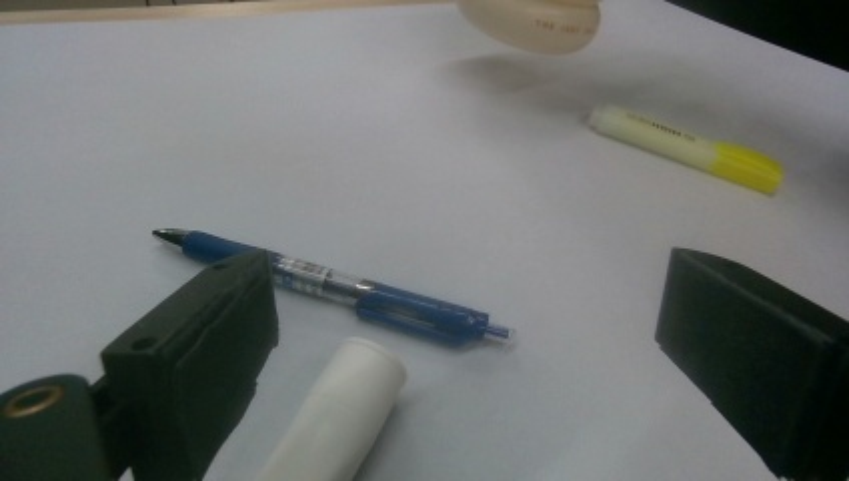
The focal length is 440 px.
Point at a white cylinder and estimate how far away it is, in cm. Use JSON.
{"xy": [323, 449], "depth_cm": 11.5}
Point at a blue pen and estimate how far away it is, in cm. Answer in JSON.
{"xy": [443, 321], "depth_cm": 16.3}
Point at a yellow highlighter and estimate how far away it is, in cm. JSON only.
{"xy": [729, 161], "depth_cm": 27.3}
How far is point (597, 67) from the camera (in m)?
0.390
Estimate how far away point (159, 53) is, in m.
0.303
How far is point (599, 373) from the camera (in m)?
0.165
